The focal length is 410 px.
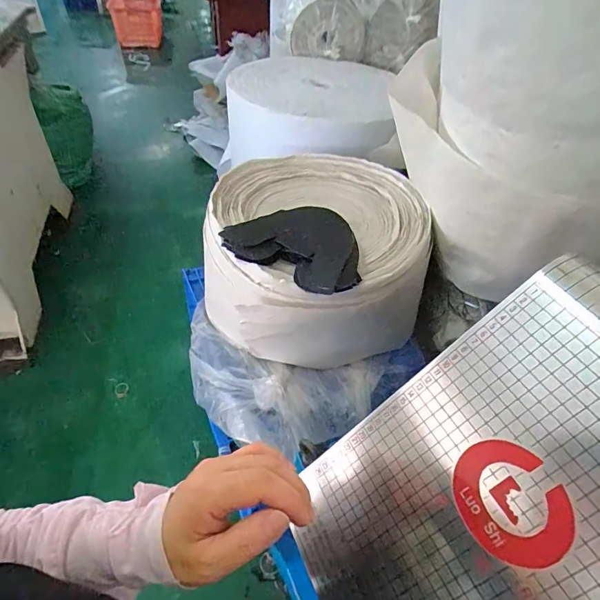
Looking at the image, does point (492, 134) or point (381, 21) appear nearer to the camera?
point (492, 134)

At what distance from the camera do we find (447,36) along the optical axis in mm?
579

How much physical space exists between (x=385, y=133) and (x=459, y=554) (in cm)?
82.7

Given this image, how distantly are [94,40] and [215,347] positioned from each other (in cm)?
200.3

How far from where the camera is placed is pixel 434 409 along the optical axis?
34.9 centimetres

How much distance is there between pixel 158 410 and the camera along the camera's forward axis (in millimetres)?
1541

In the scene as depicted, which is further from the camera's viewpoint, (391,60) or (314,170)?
(391,60)

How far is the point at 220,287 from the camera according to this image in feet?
2.393

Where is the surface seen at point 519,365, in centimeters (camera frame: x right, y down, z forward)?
(16.9, 5.0, 31.7)

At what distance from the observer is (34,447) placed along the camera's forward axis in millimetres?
1473

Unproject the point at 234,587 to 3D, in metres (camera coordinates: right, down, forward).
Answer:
(-0.169, 0.744, 1.066)

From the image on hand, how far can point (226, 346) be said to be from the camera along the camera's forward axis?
2.709ft

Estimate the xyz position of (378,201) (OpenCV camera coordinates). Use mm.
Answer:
(156, -194, 814)

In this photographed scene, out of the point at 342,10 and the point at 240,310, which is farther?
the point at 342,10

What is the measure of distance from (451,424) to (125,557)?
10.13 inches

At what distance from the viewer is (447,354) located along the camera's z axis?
0.355 meters

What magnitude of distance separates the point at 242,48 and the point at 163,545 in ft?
7.756

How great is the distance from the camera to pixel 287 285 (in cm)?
63.9

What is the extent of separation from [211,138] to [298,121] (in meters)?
1.276

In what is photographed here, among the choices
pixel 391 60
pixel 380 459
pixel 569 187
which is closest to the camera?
pixel 380 459

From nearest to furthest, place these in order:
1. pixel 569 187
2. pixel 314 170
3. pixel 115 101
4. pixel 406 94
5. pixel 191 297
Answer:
pixel 569 187
pixel 406 94
pixel 314 170
pixel 191 297
pixel 115 101

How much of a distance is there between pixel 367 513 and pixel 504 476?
4.75 inches

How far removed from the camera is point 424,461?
342mm
